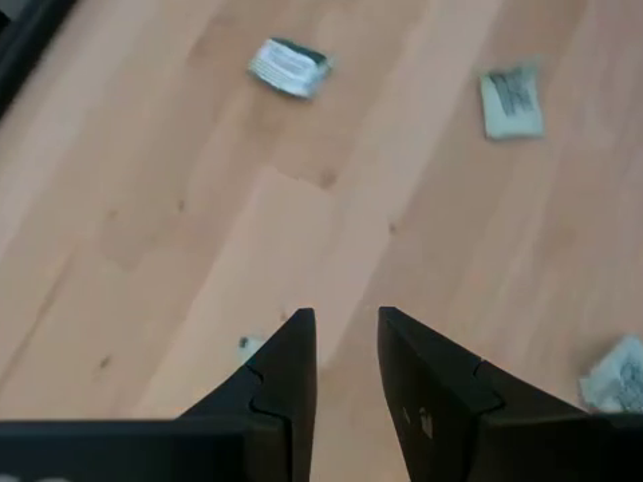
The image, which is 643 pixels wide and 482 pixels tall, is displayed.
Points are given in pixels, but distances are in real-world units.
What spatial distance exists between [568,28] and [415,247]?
17.9 cm

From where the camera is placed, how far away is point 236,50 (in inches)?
12.38

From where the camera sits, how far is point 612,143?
0.893ft

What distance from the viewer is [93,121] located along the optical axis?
1.031 feet

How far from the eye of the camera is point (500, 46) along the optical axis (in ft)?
0.963

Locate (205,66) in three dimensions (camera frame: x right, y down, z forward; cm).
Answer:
(-8.5, -12.8, 31.4)

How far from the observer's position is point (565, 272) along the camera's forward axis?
25.8 centimetres

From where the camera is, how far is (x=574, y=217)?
10.42 inches

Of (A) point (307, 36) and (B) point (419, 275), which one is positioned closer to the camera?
(B) point (419, 275)

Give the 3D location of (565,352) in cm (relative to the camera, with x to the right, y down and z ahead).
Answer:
(13.8, 6.3, 24.9)

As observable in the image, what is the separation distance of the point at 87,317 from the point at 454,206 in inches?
9.82

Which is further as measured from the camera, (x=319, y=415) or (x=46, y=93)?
(x=46, y=93)

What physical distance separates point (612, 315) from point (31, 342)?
363 millimetres

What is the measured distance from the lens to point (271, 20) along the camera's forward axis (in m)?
0.317

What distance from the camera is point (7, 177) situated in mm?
312

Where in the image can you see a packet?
(249, 350)

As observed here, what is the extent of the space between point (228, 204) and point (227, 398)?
0.776ft

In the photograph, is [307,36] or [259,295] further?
[307,36]
